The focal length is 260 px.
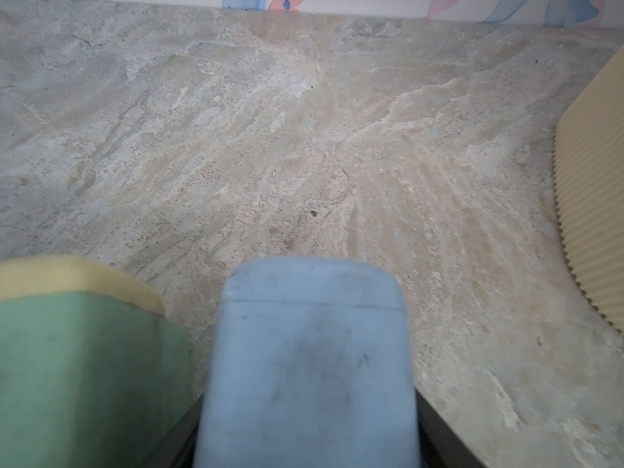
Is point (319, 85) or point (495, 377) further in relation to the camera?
point (319, 85)

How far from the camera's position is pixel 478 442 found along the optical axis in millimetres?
121

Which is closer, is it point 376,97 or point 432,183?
point 432,183

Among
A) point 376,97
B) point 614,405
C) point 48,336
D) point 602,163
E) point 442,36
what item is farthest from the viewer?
point 442,36

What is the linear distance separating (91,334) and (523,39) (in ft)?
1.280

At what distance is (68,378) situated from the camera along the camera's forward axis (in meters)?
0.063

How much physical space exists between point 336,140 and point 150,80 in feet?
0.544

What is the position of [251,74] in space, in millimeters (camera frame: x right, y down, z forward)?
(-53, -130, 230)

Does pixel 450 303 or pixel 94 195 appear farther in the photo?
pixel 94 195

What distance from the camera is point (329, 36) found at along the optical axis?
257mm

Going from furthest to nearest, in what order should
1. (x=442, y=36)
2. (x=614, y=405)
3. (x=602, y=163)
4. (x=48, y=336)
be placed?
(x=442, y=36)
(x=602, y=163)
(x=614, y=405)
(x=48, y=336)

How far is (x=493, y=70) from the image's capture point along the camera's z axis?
241mm

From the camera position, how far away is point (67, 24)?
10.01 inches

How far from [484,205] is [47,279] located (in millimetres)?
220

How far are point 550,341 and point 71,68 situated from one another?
0.396m

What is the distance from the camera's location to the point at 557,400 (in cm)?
12.9

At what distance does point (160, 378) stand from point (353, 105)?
0.212 meters

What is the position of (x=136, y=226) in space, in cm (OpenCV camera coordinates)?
(-11.0, -0.4, 16.4)

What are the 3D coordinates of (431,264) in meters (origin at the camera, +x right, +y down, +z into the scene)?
(0.073, 0.017, 0.159)

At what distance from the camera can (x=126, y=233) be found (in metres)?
0.162

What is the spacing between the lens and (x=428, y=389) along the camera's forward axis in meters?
0.130

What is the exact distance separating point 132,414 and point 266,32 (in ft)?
0.966

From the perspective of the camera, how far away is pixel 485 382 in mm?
132
